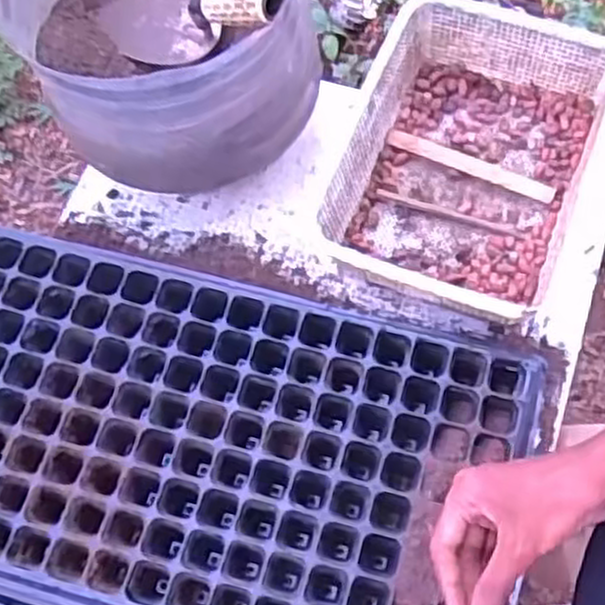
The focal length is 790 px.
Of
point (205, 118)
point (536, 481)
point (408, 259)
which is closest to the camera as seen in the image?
point (536, 481)

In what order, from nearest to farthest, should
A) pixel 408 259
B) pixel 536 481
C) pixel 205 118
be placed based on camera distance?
pixel 536 481
pixel 205 118
pixel 408 259

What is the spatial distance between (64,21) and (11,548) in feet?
1.472

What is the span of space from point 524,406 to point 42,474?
1.248 ft

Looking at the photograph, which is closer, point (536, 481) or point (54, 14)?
point (536, 481)

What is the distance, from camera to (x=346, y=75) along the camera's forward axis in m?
1.635

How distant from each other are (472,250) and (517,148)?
120mm

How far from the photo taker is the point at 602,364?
53.94 inches

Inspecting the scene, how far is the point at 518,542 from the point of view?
1.543 ft

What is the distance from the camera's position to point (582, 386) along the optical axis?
4.499ft

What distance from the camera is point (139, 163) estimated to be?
2.216ft

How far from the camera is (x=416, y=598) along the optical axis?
56.8cm

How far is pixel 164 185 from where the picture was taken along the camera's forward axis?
0.703 meters

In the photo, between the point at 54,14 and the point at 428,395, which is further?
the point at 54,14

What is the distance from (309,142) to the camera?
2.579ft

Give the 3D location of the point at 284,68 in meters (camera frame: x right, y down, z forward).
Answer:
(-0.014, -0.192, 0.652)

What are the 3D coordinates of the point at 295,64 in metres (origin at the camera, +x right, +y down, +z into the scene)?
(-0.005, -0.201, 0.673)

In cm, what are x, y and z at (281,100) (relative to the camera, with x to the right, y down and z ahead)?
(-1.7, -17.1, 67.5)

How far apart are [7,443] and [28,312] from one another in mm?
116

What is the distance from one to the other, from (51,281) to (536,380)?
0.421m

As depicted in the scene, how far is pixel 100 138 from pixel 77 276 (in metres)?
0.124

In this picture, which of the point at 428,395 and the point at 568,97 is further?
the point at 568,97

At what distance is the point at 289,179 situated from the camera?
77.4 cm
